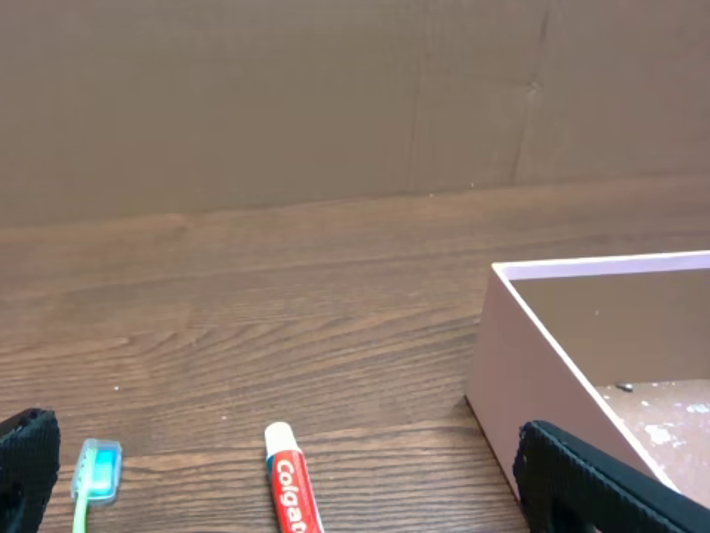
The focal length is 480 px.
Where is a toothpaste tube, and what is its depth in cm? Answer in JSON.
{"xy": [295, 486], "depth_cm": 24.7}
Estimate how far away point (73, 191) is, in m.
0.58
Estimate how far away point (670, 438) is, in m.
0.28
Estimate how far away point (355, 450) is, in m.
0.29
